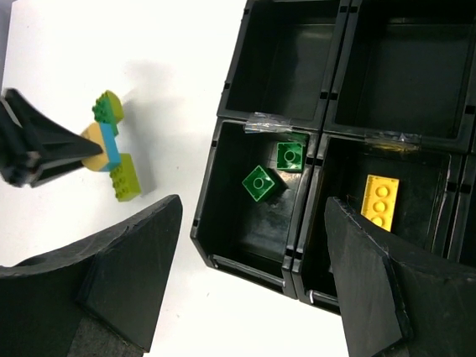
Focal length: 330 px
After rotating the frame by 180°, which direction from the green brick at pixel (259, 183), right or left, would you look to find the yellow lego at pixel (380, 189)?

left

If the yellow lego at pixel (380, 189) slides left in the image, does the sideways gap between it and the green brick at pixel (259, 183) get smaller?

yes

To centre the black tray at pixel (410, 68), which direction would be productive to pan, left or right?

right

